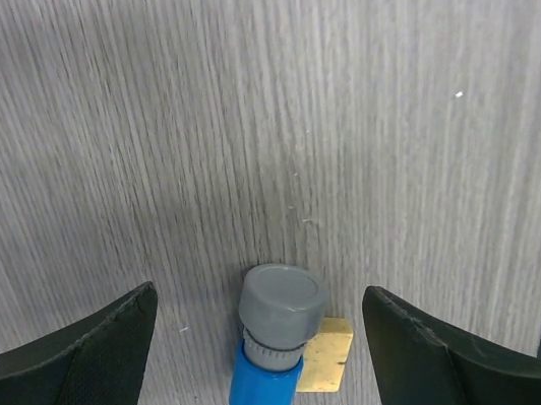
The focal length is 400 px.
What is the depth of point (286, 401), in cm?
16.1
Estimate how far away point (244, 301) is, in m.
0.15
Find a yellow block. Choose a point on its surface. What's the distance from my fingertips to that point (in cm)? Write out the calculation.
Where the fingertips would meet: pixel (263, 292), depth: about 14.9 cm
Yellow block: pixel (326, 350), depth: about 17.1 cm
Forward = object depth - fingertip depth = 17.1 - 14.9 = 2.2 cm
Right of the fingertips: about 2.7 cm
Down from the fingertips: about 2.8 cm
Distance = sqrt(forward^2 + right^2 + down^2) = sqrt(2.2^2 + 2.7^2 + 2.8^2) = 4.5 cm
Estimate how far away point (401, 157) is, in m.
0.15
